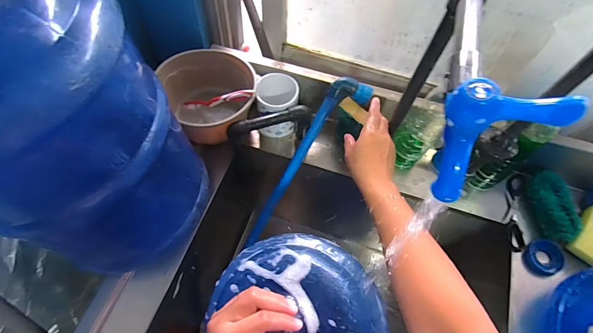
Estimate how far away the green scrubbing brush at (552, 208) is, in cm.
57.5
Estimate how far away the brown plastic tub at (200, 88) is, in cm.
61.7
